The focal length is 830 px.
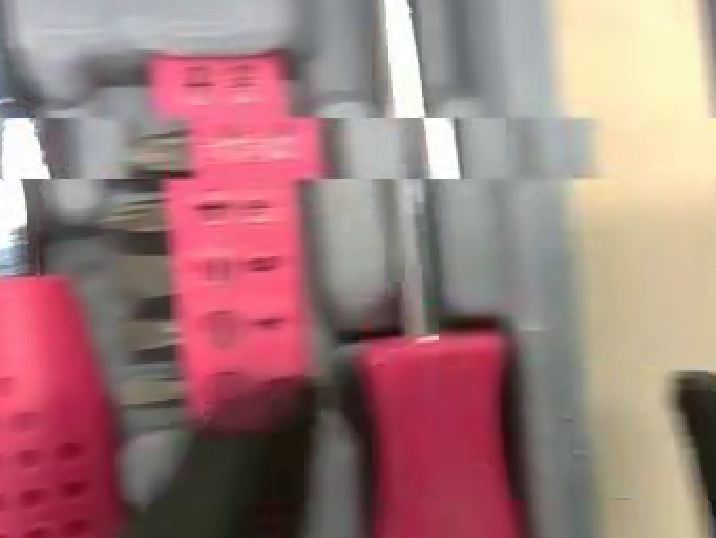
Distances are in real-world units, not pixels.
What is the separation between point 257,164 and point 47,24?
0.104 feet

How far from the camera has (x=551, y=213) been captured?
0.11 metres

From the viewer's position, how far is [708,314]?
0.453ft

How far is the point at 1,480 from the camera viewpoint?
0.343 feet

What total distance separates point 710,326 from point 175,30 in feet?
0.32

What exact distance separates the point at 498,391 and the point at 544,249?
0.066 ft

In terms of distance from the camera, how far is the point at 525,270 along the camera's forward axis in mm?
110

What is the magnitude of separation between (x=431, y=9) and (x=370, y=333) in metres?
0.05

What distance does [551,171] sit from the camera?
110 millimetres

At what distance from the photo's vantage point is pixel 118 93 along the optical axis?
0.12 meters

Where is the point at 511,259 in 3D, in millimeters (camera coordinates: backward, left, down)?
(-110, -21, -1)

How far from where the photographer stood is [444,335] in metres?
0.11

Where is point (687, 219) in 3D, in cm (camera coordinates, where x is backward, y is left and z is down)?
(-13.9, -5.7, -0.9)

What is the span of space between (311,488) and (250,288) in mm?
27

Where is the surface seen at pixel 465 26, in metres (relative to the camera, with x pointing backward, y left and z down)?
(-0.117, -0.015, -0.034)

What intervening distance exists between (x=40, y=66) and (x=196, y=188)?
25 millimetres

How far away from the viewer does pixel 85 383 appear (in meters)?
0.11

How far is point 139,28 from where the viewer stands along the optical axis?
11.1 centimetres
